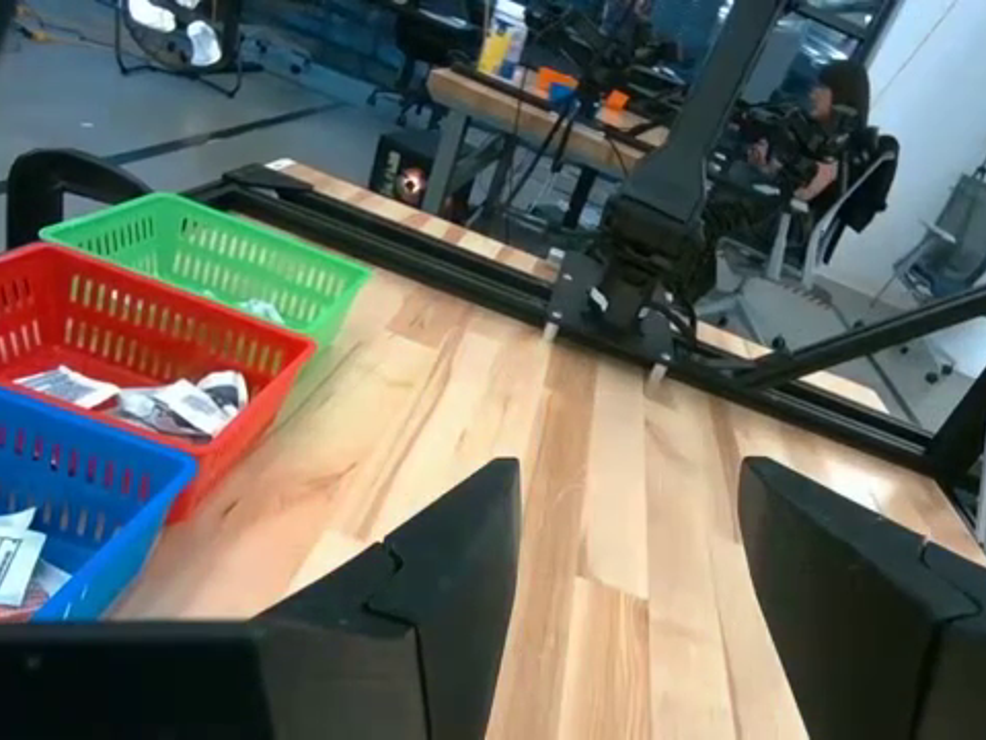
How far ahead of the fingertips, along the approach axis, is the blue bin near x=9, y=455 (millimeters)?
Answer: Approx. 138 millimeters.
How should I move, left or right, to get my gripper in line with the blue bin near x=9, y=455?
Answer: Left.
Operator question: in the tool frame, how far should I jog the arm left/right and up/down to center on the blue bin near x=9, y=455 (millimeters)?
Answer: 235 millimeters left; 64 millimeters down.
